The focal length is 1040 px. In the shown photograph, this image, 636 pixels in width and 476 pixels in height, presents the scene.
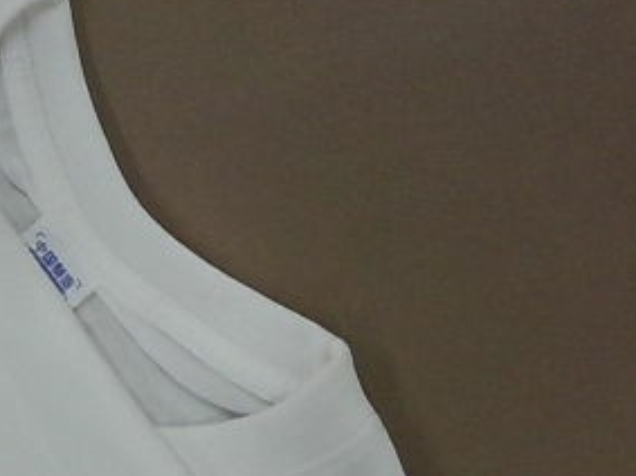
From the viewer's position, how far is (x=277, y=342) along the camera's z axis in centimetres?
31.8

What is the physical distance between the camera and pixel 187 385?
0.32m

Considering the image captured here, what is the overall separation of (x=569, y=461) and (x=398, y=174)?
0.10 meters

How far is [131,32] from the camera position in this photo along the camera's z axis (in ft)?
1.06

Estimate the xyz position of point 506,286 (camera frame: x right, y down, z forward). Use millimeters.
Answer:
(54, 14, 310)

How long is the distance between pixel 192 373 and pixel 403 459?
0.07 meters

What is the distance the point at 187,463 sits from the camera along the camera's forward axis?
12.78 inches

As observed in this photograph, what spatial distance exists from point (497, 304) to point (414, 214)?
3.5cm

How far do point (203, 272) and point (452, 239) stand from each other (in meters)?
0.08

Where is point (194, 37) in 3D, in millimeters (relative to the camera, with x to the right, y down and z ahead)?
(-39, -63, 321)

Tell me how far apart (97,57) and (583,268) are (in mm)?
161

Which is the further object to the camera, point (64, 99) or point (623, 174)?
point (64, 99)

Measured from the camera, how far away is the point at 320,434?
31.9 centimetres

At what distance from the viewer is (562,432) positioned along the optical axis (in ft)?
1.02

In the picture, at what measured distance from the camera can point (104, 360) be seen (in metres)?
0.33

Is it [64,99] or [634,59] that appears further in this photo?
[64,99]

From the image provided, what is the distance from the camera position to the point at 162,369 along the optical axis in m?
0.32

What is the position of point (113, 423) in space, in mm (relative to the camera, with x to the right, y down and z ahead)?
(-65, 59, 327)

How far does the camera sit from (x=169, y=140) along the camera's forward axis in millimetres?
324
